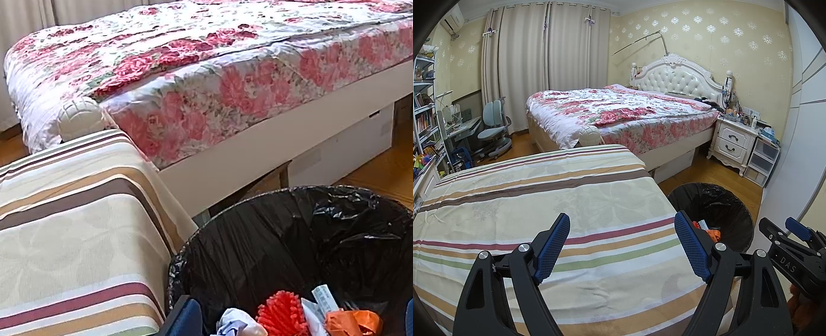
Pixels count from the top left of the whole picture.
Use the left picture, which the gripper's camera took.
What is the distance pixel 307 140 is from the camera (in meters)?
1.130

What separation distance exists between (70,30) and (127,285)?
6.862ft

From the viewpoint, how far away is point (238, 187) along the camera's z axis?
40.30 inches

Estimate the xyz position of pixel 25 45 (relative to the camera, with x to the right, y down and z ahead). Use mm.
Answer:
(-1033, -678, 1789)

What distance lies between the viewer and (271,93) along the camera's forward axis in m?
0.966

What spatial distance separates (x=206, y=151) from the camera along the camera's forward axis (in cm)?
91.4

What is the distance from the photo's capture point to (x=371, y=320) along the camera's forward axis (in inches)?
13.44

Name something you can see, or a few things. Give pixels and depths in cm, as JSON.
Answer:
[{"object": "black bag", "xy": [321, 235], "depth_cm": 41.6}]

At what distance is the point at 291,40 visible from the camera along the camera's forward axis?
985 millimetres

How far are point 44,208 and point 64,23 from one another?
9.167ft

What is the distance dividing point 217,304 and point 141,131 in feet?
1.610

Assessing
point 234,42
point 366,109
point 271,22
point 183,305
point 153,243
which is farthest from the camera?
point 366,109

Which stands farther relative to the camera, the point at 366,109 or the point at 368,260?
the point at 366,109

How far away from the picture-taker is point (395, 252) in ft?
1.178

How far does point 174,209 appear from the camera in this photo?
479 millimetres

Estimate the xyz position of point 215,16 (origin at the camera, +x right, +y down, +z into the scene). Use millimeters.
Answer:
(9, -624, 1452)

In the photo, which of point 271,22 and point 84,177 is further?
point 271,22

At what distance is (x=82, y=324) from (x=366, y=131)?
4.440ft
